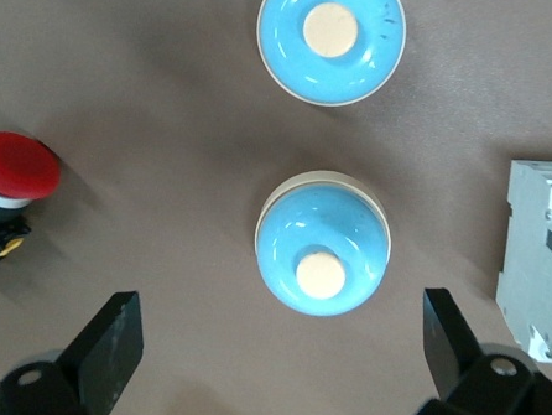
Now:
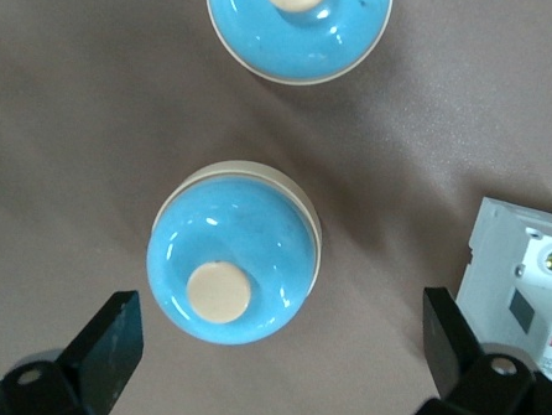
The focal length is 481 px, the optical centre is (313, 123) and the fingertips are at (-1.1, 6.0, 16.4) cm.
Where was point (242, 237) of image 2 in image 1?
[328, 231]
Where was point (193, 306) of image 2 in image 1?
[304, 290]
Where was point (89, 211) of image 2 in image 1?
[201, 234]
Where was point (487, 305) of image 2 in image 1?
[529, 246]
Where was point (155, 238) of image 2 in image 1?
[260, 245]
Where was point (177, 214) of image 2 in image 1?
[275, 224]
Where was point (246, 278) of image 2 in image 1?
[339, 261]
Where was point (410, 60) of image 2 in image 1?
[428, 63]
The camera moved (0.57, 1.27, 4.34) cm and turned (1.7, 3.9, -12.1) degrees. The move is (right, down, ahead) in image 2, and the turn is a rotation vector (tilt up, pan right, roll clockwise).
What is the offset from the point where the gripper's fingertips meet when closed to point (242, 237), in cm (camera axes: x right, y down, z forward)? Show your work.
Match in image 1: (328, 231)
Lens distortion: small
Corrected for the turn = (328, 231) rotated by (-1.7, -3.9, 12.1) degrees = (271, 243)
Disparity in x = 271 - 242 = 29 px
Pixels from centre = 271 - 313 = -42 px
Depth = (focal length * move right - pixels from centre * move ahead) / disparity = (481 * 0.57 - (-42) * 4.34) / 29 = (274.17 - (-182.28)) / 29 = 456.45 / 29 = 15.7 cm
Right of the camera = (x - centre x) * depth / focal length = (242 - 313) * 15.7 / 481 = -2.3 cm
Down from the camera = (y - centre y) * depth / focal length = (237 - 123) * 15.7 / 481 = 3.7 cm
From the fingertips = (right, down, depth) - fingertips = (-2.3, 3.7, 15.7) - (-1.1, 6.0, 16.4) = (-1.2, -2.3, -0.7) cm
If I closed now, would that point be between the fingertips? no
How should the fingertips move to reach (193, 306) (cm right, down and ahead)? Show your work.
Match in image 1: (304, 290)
Lens distortion: small
Corrected for the turn = (304, 290) rotated by (-1.7, -3.9, 12.1) degrees = (234, 298)
Disparity in x = 234 - 193 = 41 px
Pixels from centre = 234 - 313 = -79 px
Depth = (focal length * move right - pixels from centre * move ahead) / disparity = (481 * 0.57 - (-79) * 4.34) / 41 = (274.17 - (-342.86)) / 41 = 617.03 / 41 = 15.0 cm
Right of the camera = (x - centre x) * depth / focal length = (193 - 313) * 15.0 / 481 = -3.7 cm
Down from the camera = (y - centre y) * depth / focal length = (306 - 123) * 15.0 / 481 = 5.7 cm
From the fingertips = (right, down, depth) - fingertips = (-3.7, 5.7, 15.0) - (-1.1, 6.0, 16.4) = (-2.6, -0.3, -1.4) cm
If I closed now, would that point be between the fingertips? maybe
